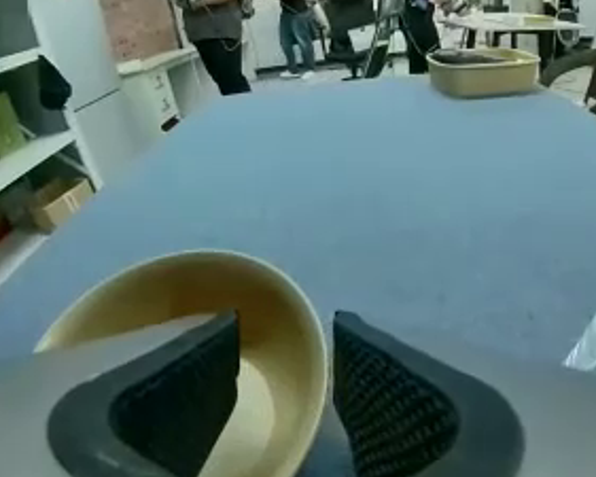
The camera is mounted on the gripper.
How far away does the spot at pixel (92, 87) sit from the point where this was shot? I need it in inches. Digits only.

57.8

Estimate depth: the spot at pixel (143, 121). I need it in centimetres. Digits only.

212.1

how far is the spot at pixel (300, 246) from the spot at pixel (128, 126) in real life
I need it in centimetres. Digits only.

210.1

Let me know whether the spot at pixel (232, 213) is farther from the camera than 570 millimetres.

No

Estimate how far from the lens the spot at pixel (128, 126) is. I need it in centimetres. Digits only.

186.2

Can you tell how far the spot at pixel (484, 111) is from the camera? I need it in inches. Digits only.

14.9

